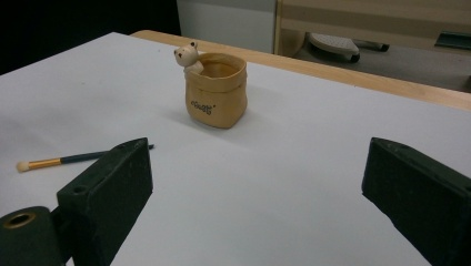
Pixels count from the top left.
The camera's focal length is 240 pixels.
The real width of the pot is roughly 8.0 cm.
Relative to the camera, the pot sits at a depth of 28.3 cm.
